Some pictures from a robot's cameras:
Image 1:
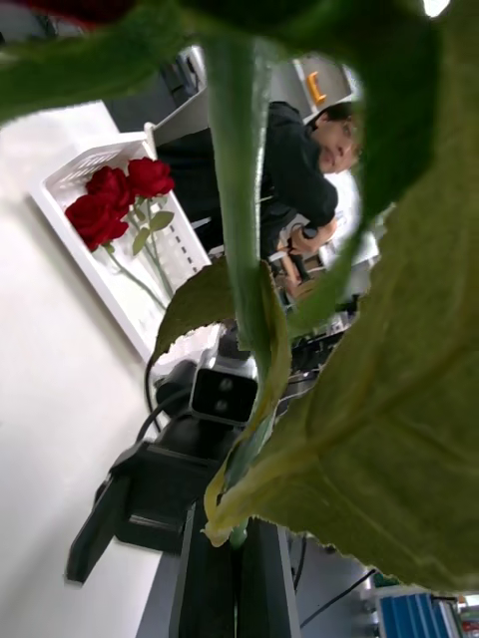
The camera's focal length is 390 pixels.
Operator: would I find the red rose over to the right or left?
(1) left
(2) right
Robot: (1) left
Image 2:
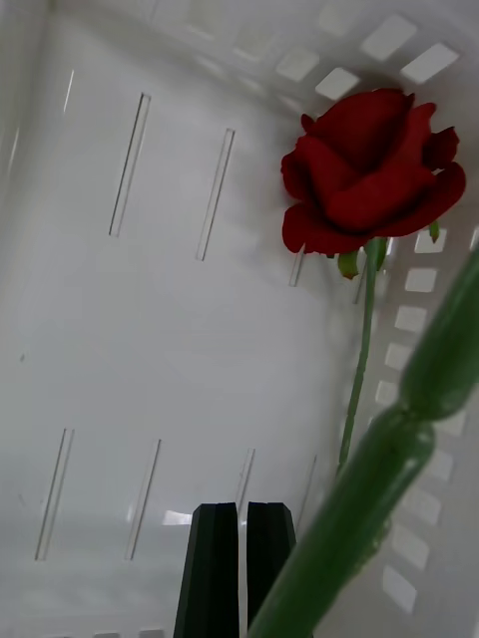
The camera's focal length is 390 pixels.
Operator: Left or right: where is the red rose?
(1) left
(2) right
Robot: (2) right
